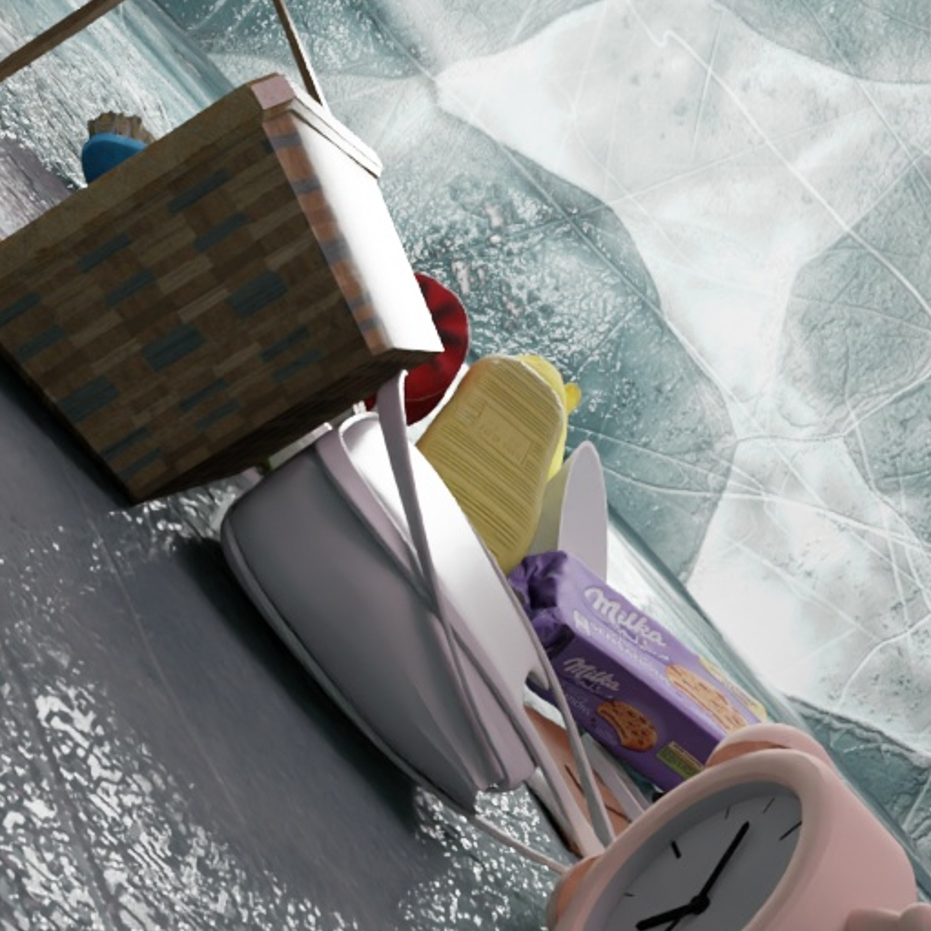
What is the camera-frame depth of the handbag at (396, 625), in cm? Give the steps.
Edges: (317, 430), (555, 870)
Physical size across the view: about 21.0 cm
Apparent size = sqrt((555 - 317)^2 + (870 - 430)^2) = 500 px
Focal length: about 1670 px
Distance = focal length * physical size / apparent size = 1670 * 21.0 / 500 = 70.1 cm
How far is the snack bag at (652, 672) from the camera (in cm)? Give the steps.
Edges: (509, 573), (717, 746)
Physical size across the view: about 16.5 cm
Apparent size = sqrt((717 - 509)^2 + (746 - 573)^2) = 271 px
Distance = focal length * physical size / apparent size = 1670 * 16.5 / 271 = 101.7 cm
